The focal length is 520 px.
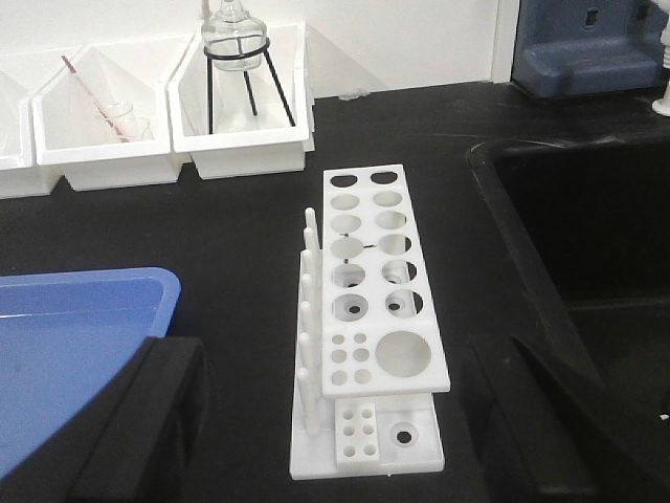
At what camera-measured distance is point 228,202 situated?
0.602 meters

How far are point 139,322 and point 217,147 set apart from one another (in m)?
0.224

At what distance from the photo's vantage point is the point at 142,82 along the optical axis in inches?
30.37

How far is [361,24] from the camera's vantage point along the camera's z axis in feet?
2.437

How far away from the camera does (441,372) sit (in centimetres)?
28.2

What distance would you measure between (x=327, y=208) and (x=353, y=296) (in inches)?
3.90

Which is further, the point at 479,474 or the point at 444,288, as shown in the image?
the point at 444,288

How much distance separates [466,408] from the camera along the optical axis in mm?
110

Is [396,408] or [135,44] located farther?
[135,44]

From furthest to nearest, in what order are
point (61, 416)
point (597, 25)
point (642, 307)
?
point (642, 307)
point (597, 25)
point (61, 416)

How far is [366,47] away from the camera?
76.4 centimetres

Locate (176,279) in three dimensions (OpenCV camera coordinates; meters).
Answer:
(-0.140, 0.037, 0.459)

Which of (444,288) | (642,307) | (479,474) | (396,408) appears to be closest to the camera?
(479,474)

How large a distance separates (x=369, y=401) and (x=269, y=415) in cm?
7.7

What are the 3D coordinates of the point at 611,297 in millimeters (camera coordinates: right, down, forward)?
(413, 88, 778)

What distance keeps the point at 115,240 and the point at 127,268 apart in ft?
0.181

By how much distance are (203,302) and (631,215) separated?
562 mm

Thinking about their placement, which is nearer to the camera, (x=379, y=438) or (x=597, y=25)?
(x=379, y=438)

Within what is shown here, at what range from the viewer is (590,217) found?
27.11 inches

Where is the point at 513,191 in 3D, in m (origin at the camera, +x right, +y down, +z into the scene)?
(0.227, -0.059, 0.660)

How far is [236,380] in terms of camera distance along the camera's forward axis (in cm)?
40.6

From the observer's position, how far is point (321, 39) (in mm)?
754

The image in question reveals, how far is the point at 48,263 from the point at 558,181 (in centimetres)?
59.7
